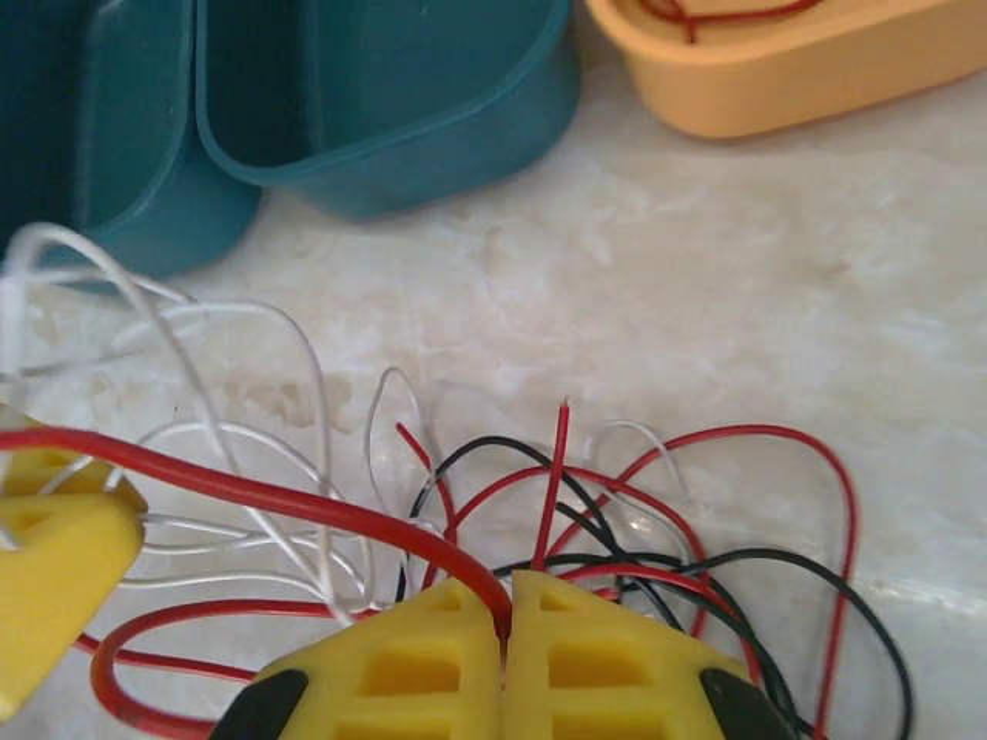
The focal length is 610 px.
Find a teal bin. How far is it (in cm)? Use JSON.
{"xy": [375, 108], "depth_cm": 30.3}
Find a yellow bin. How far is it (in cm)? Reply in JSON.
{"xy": [844, 54], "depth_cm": 18.0}
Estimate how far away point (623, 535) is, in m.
0.223
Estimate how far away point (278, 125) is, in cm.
29.3
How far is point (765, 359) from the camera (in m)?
0.219
